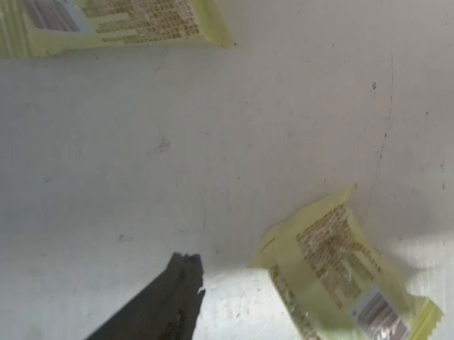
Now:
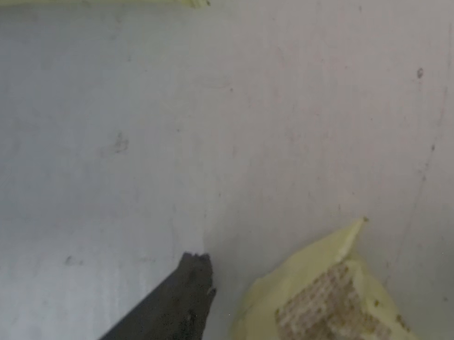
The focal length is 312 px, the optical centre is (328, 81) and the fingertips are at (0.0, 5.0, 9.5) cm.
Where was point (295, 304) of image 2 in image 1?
[311, 229]
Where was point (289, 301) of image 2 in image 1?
[306, 229]
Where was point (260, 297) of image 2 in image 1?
[280, 232]
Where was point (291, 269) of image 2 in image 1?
[302, 215]
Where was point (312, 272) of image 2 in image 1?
[322, 211]
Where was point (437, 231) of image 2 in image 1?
[391, 191]
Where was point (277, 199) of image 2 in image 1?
[281, 177]
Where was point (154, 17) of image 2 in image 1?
[190, 55]
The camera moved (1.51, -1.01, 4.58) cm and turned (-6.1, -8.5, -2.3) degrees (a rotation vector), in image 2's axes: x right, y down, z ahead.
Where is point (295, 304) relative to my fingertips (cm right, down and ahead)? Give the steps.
In image 1: (311, 229)
Lens distortion: small
Without the rotation = (311, 229) rotated by (6.1, 8.5, 2.3) degrees = (352, 190)
Parallax in y = 190 - 304 = -114 px
Pixels from centre = 190 - 81 = 109 px
Depth = (focal length × move down - pixels from centre × move ahead) / parallax = (312 × (-1.01) - 109 × 4.58) / (-114) = (-315.12 - 499.22) / (-114) = -814.34 / (-114) = 7.1 cm
Right of the camera ≈ -0.8 cm
Down from the camera ≈ 4.8 cm
Offset = (right, down, depth) - fingertips = (-0.8, 4.8, 7.1) - (0.0, 5.0, 9.5) = (-0.8, -0.2, -2.4) cm
If I closed now, would that point be between the fingertips? maybe
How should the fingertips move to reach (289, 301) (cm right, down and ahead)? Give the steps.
In image 1: (306, 229)
Lens distortion: small
Without the rotation = (306, 229) rotated by (6.1, 8.5, 2.3) degrees = (347, 190)
Parallax in y = 190 - 301 = -111 px
Pixels from centre = 190 - 81 = 109 px
Depth = (focal length × move down - pixels from centre × move ahead) / parallax = (312 × (-1.01) - 109 × 4.58) / (-111) = (-315.12 - 499.22) / (-111) = -814.34 / (-111) = 7.3 cm
Right of the camera ≈ -1.0 cm
Down from the camera ≈ 4.9 cm
Offset = (right, down, depth) - fingertips = (-1.0, 4.9, 7.3) - (0.0, 5.0, 9.5) = (-1.0, -0.1, -2.2) cm
If I closed now, would that point be between the fingertips? maybe
